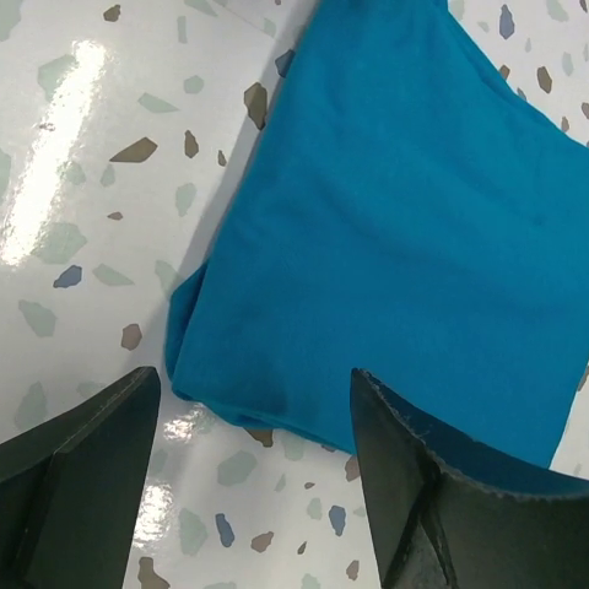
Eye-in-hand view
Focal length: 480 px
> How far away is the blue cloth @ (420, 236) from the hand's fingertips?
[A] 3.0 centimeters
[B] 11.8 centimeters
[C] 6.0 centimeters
B
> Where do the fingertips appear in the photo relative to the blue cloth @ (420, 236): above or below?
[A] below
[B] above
A
